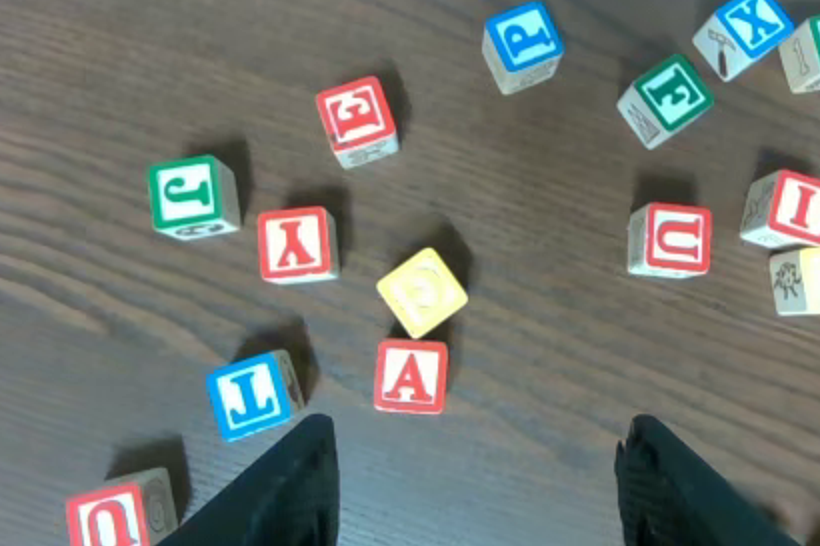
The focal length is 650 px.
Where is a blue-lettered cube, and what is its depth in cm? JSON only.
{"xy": [747, 29], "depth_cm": 31.4}
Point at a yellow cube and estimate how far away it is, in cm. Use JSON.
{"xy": [423, 293], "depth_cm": 28.5}
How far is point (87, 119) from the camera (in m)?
0.320
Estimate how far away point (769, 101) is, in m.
0.341
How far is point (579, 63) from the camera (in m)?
0.339
